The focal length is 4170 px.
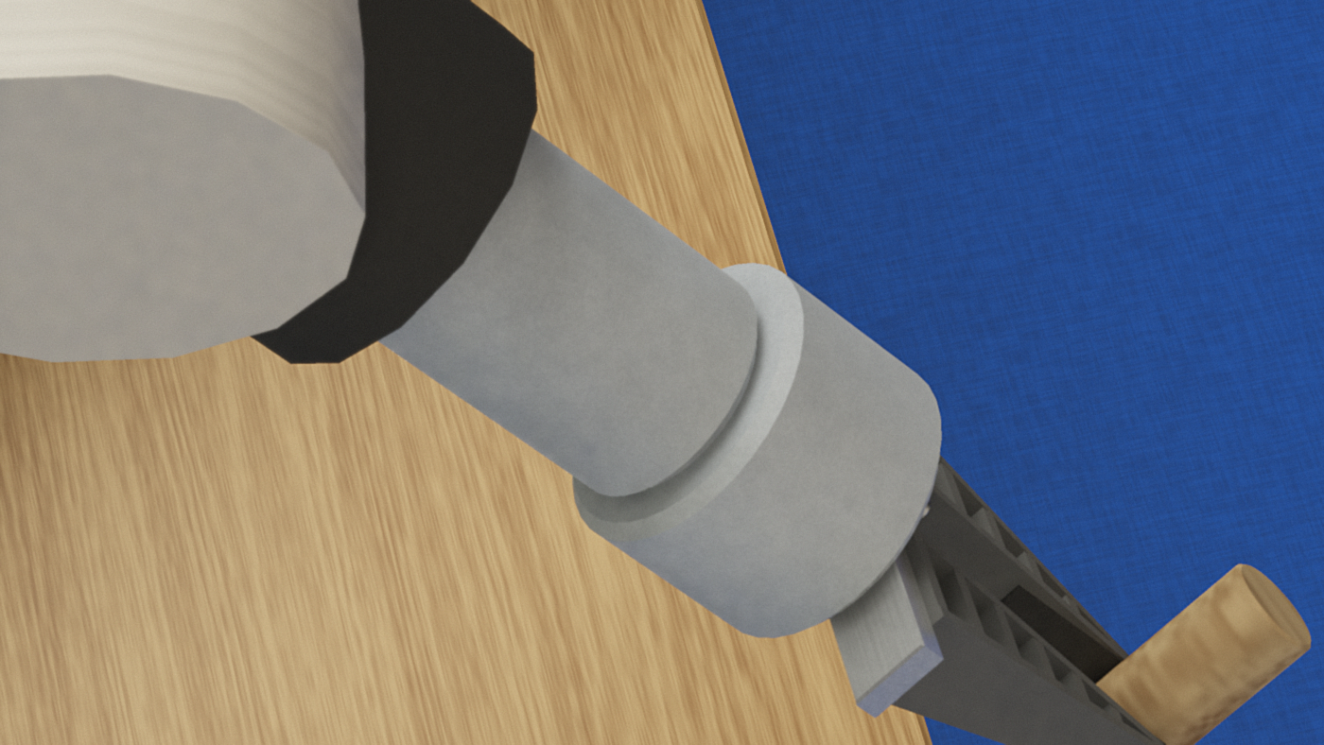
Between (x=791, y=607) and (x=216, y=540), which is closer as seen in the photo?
(x=791, y=607)

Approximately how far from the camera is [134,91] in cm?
62.6

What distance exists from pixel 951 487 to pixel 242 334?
6.79 inches

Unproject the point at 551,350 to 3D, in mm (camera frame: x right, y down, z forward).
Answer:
(-19, -4, 716)

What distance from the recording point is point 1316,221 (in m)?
1.84

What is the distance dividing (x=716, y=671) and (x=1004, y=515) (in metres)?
0.83

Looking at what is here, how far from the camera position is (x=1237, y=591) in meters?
0.80

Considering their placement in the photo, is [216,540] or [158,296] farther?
[216,540]

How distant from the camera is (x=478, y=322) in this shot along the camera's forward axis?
710mm

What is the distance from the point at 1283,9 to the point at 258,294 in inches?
49.89

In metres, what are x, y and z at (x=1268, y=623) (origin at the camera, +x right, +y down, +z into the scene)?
(0.117, 0.048, 0.801)

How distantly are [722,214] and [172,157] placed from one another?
14.75 inches

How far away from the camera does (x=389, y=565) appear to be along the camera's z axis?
0.96m

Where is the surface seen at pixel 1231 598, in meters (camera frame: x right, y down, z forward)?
(0.110, 0.044, 0.804)

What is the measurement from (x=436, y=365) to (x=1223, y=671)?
7.08 inches

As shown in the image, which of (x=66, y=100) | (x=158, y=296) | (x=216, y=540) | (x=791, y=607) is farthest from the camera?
(x=216, y=540)

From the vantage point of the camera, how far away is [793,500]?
0.74 meters

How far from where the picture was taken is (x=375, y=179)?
679 mm

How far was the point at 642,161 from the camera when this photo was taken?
101.4cm

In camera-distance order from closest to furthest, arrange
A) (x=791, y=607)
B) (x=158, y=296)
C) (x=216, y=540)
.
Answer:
(x=158, y=296) → (x=791, y=607) → (x=216, y=540)

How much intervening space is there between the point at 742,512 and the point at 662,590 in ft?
0.73

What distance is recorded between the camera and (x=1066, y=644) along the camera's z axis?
2.696ft

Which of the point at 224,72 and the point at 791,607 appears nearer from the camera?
the point at 224,72
